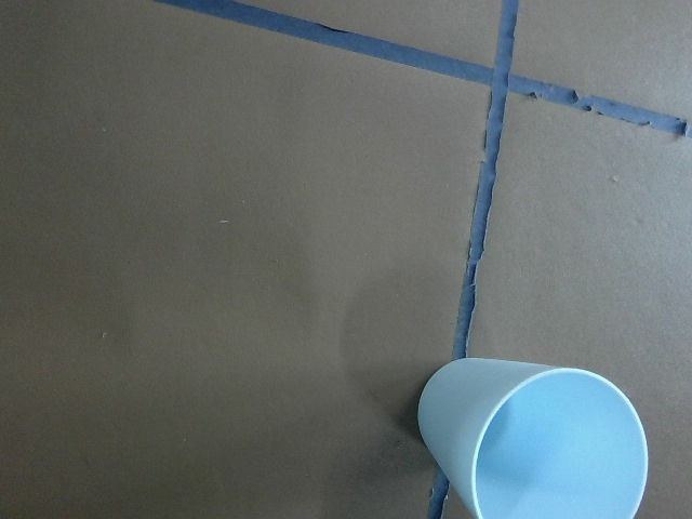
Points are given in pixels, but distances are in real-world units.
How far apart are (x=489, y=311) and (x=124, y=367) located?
0.619ft

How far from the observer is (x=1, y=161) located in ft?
0.746

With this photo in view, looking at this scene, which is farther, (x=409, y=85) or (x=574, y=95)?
(x=574, y=95)

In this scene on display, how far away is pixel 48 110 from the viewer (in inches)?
9.12

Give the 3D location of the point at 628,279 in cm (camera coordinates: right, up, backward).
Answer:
(16.6, -1.0, -29.6)

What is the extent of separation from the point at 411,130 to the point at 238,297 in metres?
0.126

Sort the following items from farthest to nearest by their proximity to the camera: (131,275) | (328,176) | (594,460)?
(328,176) > (131,275) > (594,460)

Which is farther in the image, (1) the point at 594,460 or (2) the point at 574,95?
(2) the point at 574,95

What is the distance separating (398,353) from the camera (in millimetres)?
266

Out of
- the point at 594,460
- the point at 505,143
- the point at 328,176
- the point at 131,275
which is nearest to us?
the point at 594,460

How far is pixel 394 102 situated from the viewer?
267 millimetres

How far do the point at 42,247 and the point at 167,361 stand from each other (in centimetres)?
7.7

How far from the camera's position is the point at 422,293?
0.269 metres

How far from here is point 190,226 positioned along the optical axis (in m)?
0.245

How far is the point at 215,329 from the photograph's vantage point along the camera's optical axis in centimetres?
24.7

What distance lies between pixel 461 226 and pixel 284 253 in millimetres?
97

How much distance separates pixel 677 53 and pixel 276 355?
0.299 metres

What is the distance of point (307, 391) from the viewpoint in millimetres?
256

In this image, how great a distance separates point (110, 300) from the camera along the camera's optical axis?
9.33 inches

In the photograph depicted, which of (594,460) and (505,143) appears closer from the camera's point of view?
(594,460)

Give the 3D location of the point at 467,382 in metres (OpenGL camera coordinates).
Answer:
(0.054, -0.054, -0.226)

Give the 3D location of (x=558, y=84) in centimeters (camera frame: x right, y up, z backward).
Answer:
(12.1, 10.2, -28.7)

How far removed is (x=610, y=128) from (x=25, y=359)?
1.089ft
